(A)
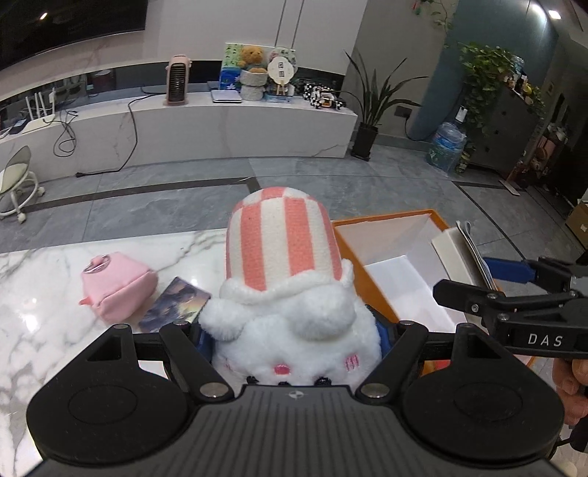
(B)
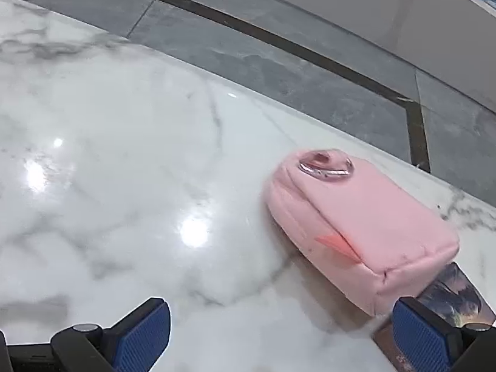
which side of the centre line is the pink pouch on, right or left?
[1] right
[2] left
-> 1
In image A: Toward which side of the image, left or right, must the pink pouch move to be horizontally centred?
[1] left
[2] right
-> 2
